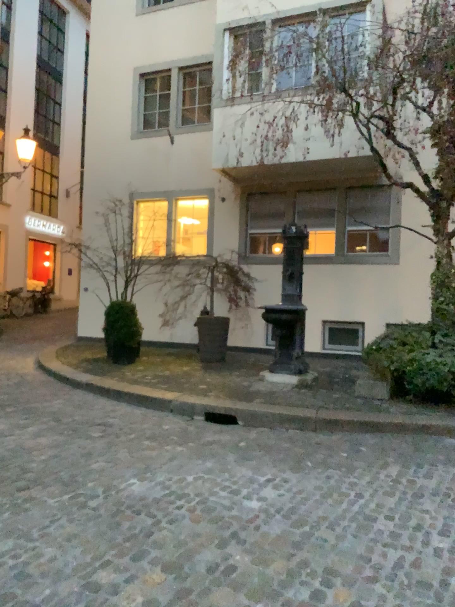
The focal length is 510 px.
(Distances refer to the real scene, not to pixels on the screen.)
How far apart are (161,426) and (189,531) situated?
2.14 m

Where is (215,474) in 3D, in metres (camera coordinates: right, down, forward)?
(-0.08, 1.26, 3.59)

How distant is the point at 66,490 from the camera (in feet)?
10.5

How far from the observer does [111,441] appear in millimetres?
4254

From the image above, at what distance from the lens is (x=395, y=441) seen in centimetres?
463

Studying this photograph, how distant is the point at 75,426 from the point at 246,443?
1572 mm

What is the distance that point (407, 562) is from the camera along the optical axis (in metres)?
2.49

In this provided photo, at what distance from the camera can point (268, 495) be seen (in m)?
3.25

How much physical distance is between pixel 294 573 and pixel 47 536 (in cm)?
127

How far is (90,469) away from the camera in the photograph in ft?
11.8

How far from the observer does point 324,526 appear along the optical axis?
2838 mm

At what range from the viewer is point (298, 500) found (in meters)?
3.18

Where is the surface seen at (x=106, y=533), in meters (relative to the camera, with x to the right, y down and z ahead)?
(-0.63, 1.25, 2.68)

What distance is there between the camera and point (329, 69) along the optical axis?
4.59 meters

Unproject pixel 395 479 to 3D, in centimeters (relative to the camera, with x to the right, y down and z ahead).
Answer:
(120, 129, 361)
